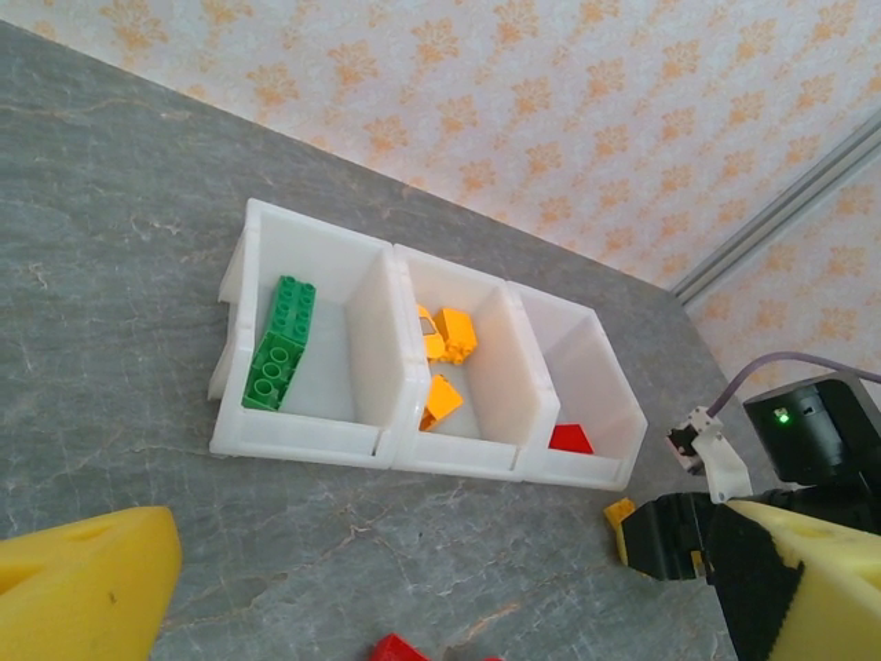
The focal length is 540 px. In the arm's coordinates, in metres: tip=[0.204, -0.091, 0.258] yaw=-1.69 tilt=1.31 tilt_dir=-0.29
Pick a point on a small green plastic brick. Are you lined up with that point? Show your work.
Small green plastic brick: at (273, 364)
Where the gripper would land if lowered straight down: below the image
Error right in the image ≈ -0.001 m
Error up in the image ≈ 0.216 m
Image right, in the arm's axes = (cos(yaw), sin(yaw)) = (cos(-1.69), sin(-1.69)) = (-0.119, -0.993)
Image up, in the arm's axes = (-sin(yaw), cos(yaw)) = (0.993, -0.119)
Move = error right · image right + error up · image up = -0.001 · (-0.119, -0.993) + 0.216 · (0.993, -0.119) = (0.215, -0.025) m
Goal = tip + move = (0.204, -0.091) + (0.215, -0.025) = (0.419, -0.116) m
Distance to move = √(0.215² + (-0.025)²) = 0.216 m
Lined up (within 0.02 m)? 0.216 ≥ 0.02, so no
